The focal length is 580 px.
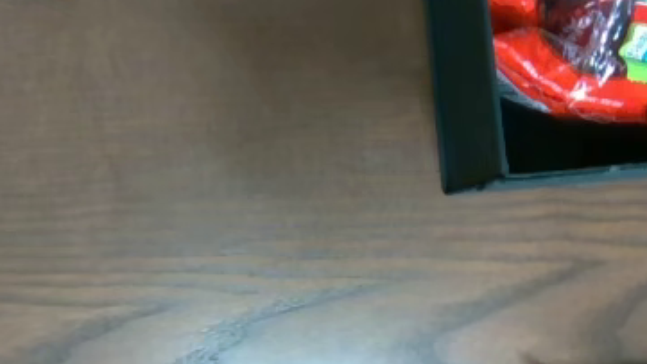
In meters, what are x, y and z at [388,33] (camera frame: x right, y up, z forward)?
(0.033, 0.077, 0.307)

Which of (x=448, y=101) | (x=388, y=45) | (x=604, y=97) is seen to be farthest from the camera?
(x=388, y=45)

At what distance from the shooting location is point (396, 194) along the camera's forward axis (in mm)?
301

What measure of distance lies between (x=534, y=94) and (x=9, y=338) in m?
0.277

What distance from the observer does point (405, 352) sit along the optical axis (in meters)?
0.295

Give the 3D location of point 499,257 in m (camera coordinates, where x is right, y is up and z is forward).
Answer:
(0.090, -0.039, 0.301)

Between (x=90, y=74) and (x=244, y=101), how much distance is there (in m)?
0.081

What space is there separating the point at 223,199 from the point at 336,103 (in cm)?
7.6

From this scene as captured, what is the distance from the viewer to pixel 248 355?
0.955 ft

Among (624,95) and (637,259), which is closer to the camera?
(624,95)

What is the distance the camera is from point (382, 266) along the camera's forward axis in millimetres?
298

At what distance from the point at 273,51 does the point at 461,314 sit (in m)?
0.167

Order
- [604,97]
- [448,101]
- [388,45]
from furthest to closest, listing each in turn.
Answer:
[388,45]
[448,101]
[604,97]

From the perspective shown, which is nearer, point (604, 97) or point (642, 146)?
point (604, 97)

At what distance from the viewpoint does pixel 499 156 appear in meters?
0.230

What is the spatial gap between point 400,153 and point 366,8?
0.078 metres

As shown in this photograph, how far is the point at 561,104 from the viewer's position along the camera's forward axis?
0.254 meters

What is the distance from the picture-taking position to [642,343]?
0.301 meters

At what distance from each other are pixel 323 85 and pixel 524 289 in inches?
5.81

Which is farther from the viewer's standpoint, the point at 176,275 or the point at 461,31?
the point at 176,275

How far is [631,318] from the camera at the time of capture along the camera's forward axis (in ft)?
0.988

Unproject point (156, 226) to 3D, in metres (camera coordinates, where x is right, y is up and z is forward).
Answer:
(-0.085, -0.023, 0.294)

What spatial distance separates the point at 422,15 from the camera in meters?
0.308
